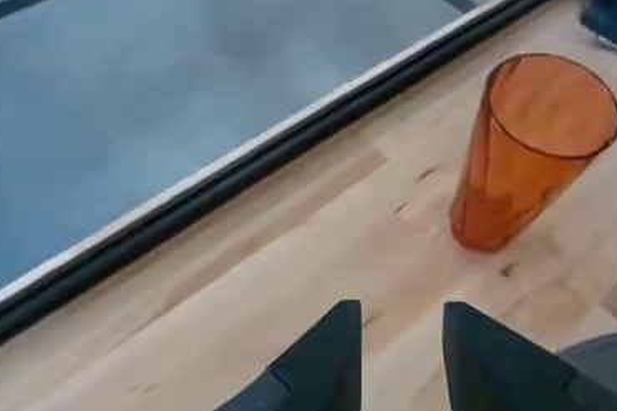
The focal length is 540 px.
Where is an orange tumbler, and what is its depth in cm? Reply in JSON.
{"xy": [548, 120], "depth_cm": 40.7}
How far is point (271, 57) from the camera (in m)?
1.719
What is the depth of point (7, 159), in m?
1.445
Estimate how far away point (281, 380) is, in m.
0.071
